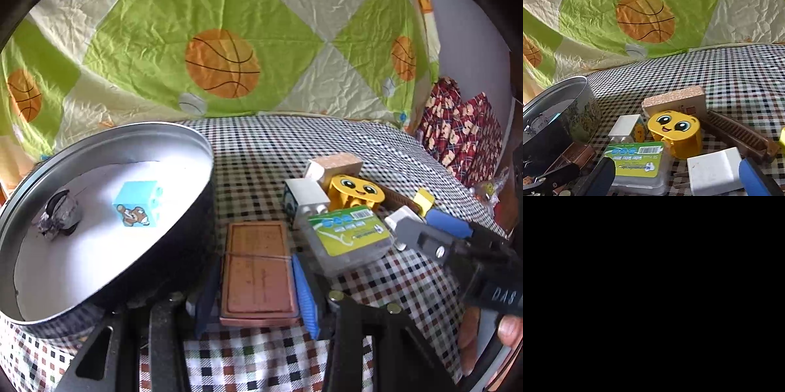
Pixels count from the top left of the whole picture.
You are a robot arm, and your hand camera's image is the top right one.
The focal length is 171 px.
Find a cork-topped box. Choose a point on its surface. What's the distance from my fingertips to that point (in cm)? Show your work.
Where the fingertips would meet: at (678, 159), depth ~ 12.9 cm
Cork-topped box: at (674, 98), depth ~ 20.2 cm
Ahead = object depth - fingertip depth = 20.2 - 12.9 = 7.3 cm
Right of the fingertips ~ -0.3 cm
Down from the fingertips ~ -5.2 cm
Straight-line distance = sqrt(ahead**2 + right**2 + down**2) = sqrt(7.3**2 + (-0.3)**2 + (-5.2)**2) = 9.0 cm
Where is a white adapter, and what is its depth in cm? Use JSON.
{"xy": [713, 173], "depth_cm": 13.3}
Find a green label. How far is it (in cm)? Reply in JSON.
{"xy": [638, 165], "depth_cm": 15.0}
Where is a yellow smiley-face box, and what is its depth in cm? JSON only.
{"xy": [674, 129], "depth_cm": 17.3}
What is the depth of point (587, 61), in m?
0.51
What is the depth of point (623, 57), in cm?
49.8
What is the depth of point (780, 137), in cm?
15.1
